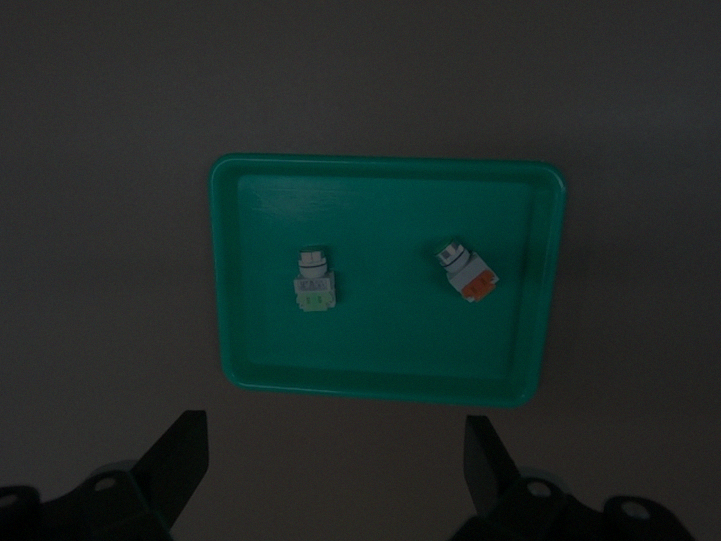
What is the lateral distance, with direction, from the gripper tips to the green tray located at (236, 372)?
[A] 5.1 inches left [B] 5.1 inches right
A

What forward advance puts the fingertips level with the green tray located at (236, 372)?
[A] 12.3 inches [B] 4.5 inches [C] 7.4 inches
A

